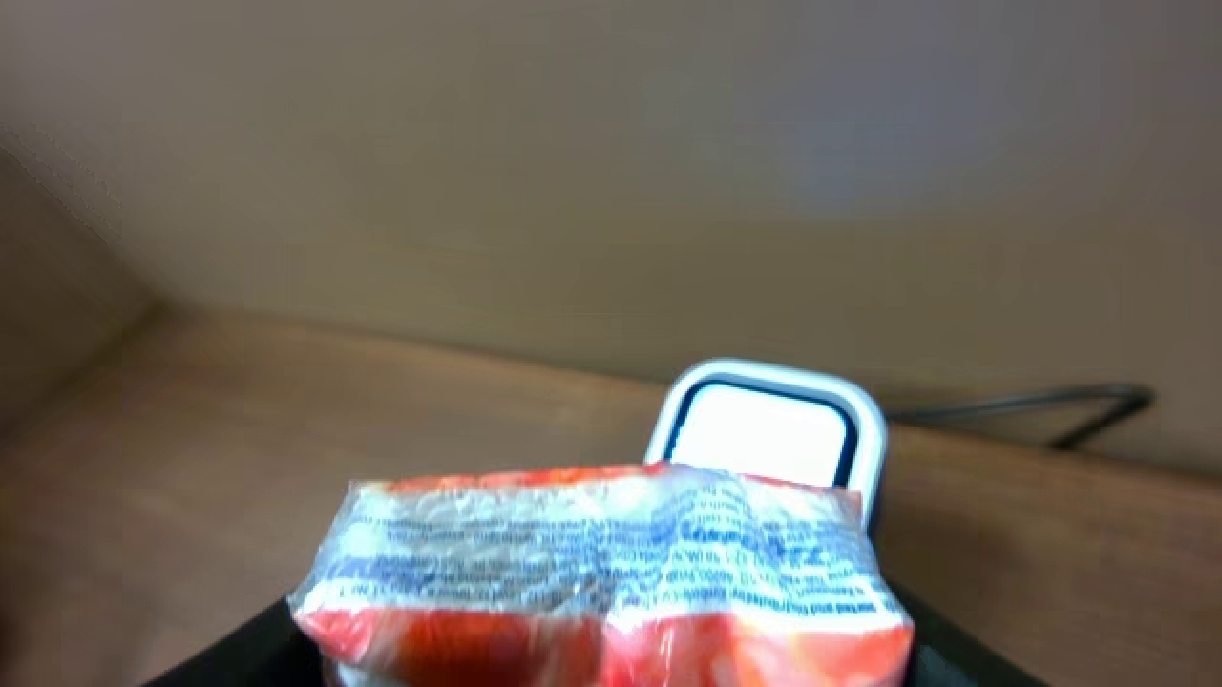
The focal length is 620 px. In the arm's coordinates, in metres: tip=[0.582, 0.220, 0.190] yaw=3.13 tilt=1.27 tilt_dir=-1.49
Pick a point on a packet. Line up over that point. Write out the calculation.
Packet: at (663, 573)
Going straight down, the gripper lands at: (603, 569)
Error right in the picture ≈ 0.014 m
Error up in the picture ≈ -0.017 m
Picture right, in the arm's axes = (cos(yaw), sin(yaw)) = (cos(3.13), sin(3.13)) = (-1.000, 0.012)
Picture up, in the arm's axes = (-sin(yaw), cos(yaw)) = (-0.012, -1.000)
Move = error right × picture right + error up × picture up = 0.014 × (-1.000, 0.012) + (-0.017) × (-0.012, -1.000) = (-0.014, 0.017) m
Goal = tip + move = (0.582, 0.220) + (-0.014, 0.017) = (0.568, 0.237) m
Length of the move = √((-0.014)² + 0.017²) = 0.022 m
Lined up to begin with (within 0.02 m)? 0.022 ≥ 0.02, so no
